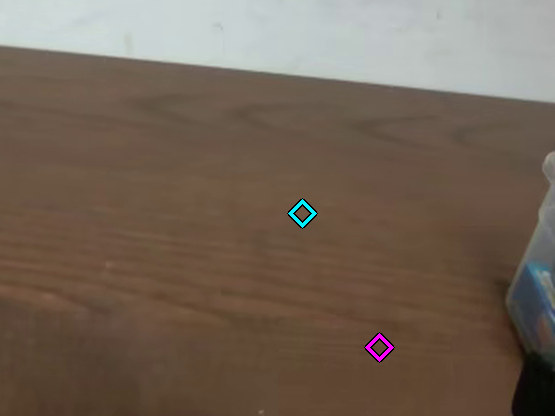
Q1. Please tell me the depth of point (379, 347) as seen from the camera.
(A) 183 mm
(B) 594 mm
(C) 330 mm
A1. (C)

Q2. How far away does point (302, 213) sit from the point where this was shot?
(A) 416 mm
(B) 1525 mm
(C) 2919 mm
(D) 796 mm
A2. (A)

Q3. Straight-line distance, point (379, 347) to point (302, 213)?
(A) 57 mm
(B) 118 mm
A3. (B)

